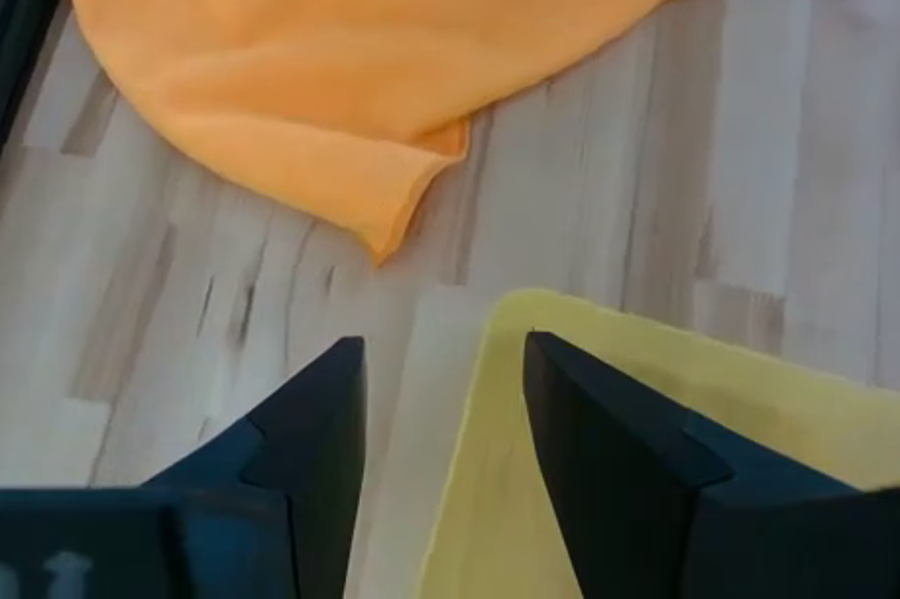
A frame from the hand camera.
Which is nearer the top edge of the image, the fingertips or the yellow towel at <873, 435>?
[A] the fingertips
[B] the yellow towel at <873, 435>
[A]
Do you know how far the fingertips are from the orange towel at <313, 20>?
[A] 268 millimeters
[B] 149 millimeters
[A]
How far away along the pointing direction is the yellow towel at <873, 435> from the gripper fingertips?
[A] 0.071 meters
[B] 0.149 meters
[B]
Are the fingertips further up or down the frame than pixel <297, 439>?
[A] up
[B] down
[A]
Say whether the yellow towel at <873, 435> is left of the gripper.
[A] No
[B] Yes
[A]
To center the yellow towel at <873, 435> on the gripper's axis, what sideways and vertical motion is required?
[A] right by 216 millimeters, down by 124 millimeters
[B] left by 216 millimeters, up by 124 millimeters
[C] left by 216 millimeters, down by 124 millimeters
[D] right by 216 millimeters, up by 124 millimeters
[A]
